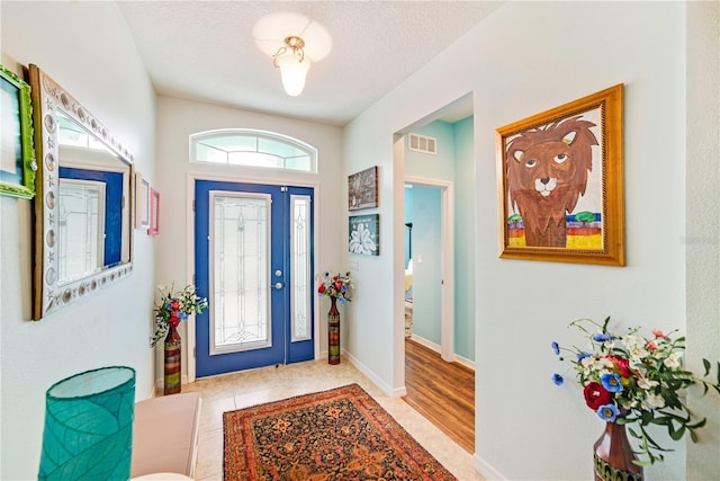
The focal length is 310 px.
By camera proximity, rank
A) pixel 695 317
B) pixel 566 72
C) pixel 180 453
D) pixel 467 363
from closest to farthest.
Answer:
pixel 695 317 < pixel 180 453 < pixel 566 72 < pixel 467 363

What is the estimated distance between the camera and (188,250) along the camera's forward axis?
3158mm

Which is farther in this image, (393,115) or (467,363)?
(467,363)

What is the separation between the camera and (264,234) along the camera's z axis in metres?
3.51

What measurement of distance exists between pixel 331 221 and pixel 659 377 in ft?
10.4

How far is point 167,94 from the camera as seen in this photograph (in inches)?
118

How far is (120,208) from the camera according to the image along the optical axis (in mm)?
1686

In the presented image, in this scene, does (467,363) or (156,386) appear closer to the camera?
(156,386)

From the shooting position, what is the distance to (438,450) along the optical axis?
214 centimetres

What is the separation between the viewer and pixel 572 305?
1.47m

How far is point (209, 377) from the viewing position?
325 centimetres

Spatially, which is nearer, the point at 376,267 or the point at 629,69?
the point at 629,69

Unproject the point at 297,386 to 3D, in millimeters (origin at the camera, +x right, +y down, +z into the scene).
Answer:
(-616, 1442, 3031)

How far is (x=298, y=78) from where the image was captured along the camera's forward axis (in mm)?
1961

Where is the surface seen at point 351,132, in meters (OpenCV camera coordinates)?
(-0.10, -1.29, 3.67)

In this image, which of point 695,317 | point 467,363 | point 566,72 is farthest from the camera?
point 467,363

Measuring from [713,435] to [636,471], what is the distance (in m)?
0.28

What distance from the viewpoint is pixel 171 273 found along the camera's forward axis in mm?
3098

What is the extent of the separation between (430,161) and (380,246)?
1344mm

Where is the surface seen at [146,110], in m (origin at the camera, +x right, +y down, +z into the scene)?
(-1.77, -1.08, 2.56)

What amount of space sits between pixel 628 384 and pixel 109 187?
2382 millimetres

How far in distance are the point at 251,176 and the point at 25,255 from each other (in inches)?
104

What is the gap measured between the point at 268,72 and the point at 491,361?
2.74m
